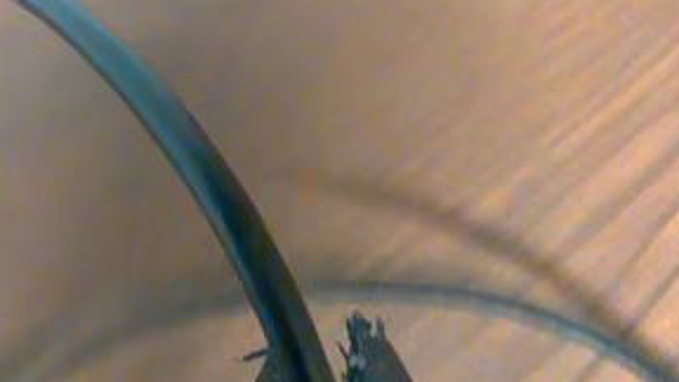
**Question:** Say the depth of the spot at [451, 352]. Measure in mm.
**Answer:** 189 mm

**Question:** Quick check: how far is the spot at [597, 321] from the spot at [373, 24] in mm?
**Answer:** 97 mm

**Question:** the camera and the spot at [218, 78] less than 400 mm apart?
**Answer:** Yes

